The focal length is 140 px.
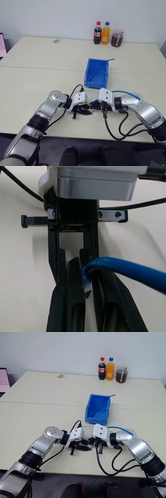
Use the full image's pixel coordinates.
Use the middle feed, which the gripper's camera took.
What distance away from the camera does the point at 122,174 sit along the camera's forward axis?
2.78 inches

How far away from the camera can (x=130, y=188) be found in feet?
0.250

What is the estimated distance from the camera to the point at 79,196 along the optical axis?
0.074 meters

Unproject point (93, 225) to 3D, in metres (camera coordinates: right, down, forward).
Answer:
(0.009, -0.020, 0.118)

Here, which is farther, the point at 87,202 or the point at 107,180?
the point at 87,202

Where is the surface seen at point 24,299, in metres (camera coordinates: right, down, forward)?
(-0.056, 0.048, 0.125)

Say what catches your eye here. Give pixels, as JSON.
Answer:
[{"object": "blue cable", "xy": [128, 270]}]

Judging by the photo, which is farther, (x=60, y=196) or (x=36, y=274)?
(x=36, y=274)

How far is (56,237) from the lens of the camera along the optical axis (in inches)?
4.62

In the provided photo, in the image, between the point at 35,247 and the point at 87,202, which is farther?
the point at 35,247

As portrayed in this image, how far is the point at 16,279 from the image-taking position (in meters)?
0.134

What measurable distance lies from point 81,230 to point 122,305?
0.087 metres

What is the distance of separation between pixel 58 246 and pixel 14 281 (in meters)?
0.061

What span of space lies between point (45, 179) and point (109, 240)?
108 mm

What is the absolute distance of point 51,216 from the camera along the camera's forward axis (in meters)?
0.111

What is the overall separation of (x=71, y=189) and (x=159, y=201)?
0.152 meters

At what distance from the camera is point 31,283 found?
133mm

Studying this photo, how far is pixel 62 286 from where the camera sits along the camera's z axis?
0.067m
